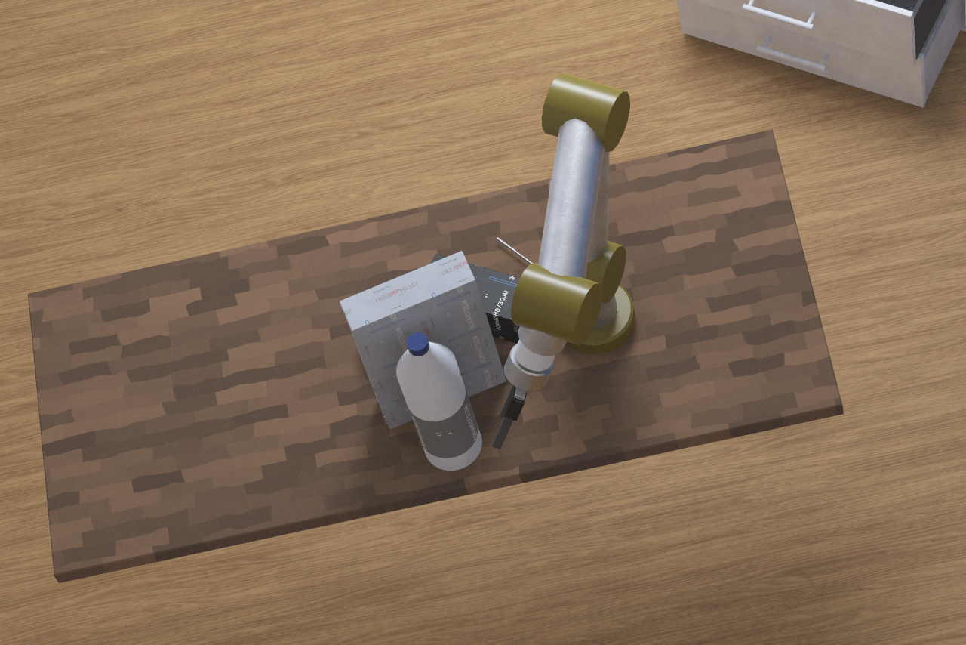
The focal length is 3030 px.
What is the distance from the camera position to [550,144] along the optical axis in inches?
218.36

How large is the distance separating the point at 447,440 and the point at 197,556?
3.137ft

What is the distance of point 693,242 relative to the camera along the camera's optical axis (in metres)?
4.631

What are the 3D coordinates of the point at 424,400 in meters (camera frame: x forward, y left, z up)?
(4.311, 0.083, -0.111)

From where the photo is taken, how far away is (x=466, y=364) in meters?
4.477

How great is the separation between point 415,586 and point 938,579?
2.882 ft

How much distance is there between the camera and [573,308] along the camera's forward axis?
4.084 metres

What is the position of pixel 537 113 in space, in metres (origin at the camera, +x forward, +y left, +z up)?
(5.585, -0.101, 0.385)

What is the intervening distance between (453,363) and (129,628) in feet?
3.735

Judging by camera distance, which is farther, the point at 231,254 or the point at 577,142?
the point at 231,254

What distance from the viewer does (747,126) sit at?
5.499 m

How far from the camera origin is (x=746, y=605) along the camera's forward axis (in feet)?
16.487

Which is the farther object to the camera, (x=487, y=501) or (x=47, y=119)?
(x=47, y=119)

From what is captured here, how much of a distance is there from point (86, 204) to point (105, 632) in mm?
883

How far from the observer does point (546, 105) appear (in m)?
4.222

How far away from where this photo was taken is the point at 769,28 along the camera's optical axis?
5457 mm

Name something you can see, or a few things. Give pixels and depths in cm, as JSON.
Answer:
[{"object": "box", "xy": [431, 313], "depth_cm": 433.0}]

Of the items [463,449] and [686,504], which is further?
[686,504]
